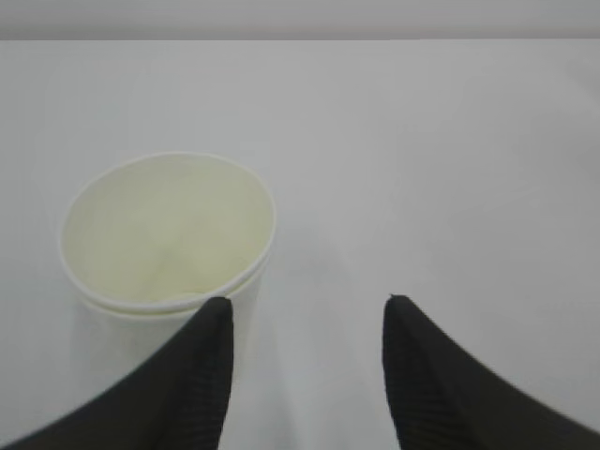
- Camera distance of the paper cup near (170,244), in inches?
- 7.9 in
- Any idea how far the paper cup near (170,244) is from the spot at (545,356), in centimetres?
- 18.3 cm
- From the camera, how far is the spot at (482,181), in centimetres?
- 32.6 cm
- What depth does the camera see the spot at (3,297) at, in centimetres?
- 21.5 cm
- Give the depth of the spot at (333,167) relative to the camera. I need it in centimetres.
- 32.1 cm
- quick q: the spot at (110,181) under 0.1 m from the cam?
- nope
